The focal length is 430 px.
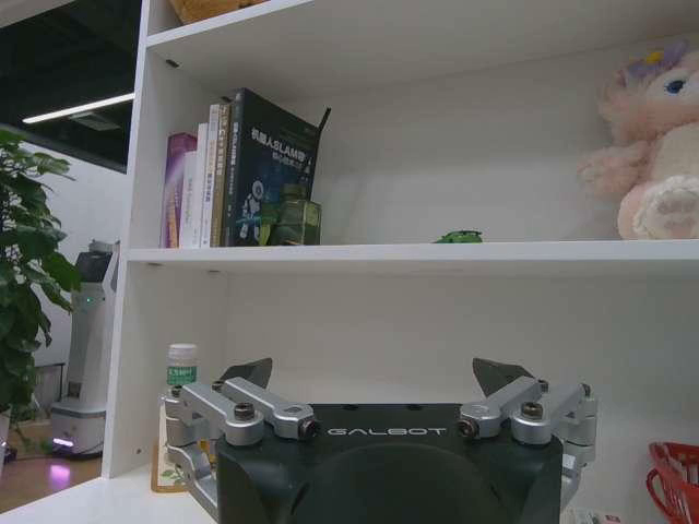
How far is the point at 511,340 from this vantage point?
0.644 meters

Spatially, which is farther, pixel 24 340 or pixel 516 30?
pixel 24 340

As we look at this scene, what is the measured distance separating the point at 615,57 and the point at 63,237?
97.71 inches

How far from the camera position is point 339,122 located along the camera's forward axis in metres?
0.802

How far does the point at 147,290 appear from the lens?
0.699m

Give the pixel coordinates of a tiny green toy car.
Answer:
[459,236]

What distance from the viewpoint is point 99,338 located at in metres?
2.671

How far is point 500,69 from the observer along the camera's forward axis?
686mm

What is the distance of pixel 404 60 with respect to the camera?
68.5 cm

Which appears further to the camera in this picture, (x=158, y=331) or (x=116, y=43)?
(x=116, y=43)

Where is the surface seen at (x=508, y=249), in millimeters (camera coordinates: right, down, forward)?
(161, -17, 431)

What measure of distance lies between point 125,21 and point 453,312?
4799mm

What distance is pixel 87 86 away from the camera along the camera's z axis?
5382 millimetres

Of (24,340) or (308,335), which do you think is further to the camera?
(24,340)

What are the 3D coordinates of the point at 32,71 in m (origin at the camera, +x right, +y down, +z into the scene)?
(-4.236, -2.607, 5.754)

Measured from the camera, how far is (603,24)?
1.897ft

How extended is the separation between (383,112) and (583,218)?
37.5 cm

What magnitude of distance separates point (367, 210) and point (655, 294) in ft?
1.467
